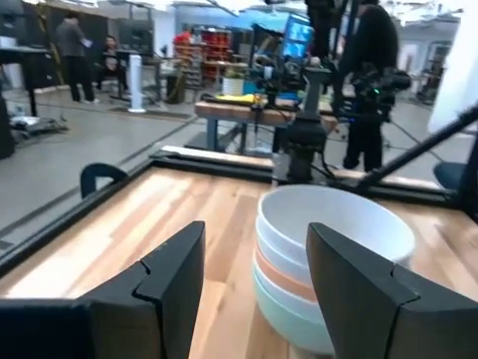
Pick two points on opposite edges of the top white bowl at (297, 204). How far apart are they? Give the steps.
True size ≈ 14.8 cm
Edge pixels: (258, 223), (407, 225)
Apparent size = √((407 - 258)² + (225 - 223)²) = 149 px
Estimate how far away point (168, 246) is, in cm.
8.5
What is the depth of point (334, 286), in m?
0.08
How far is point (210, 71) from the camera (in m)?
5.35
